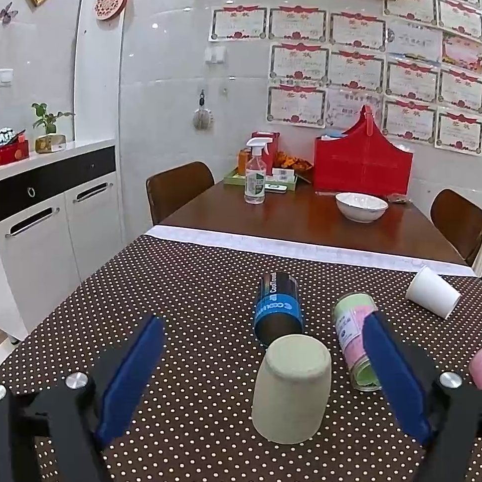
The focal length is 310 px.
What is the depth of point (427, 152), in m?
1.30
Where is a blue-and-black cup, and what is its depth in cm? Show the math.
Pixel: (278, 309)
Edges: (253, 313), (301, 304)
Size in pixels = sqrt((301 - 253)^2 + (313 - 304)^2) = 49 px
Actual size: about 6.6 cm
Depth = focal length * actual size / size in pixels = 310 * 6.6 / 49 = 41.8 cm
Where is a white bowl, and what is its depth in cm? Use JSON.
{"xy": [360, 206], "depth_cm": 87.0}
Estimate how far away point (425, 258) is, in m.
0.69
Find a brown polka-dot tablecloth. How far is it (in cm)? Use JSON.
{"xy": [183, 466], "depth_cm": 23.4}
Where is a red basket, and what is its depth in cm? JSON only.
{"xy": [364, 164], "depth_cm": 119.0}
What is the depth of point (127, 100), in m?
1.47
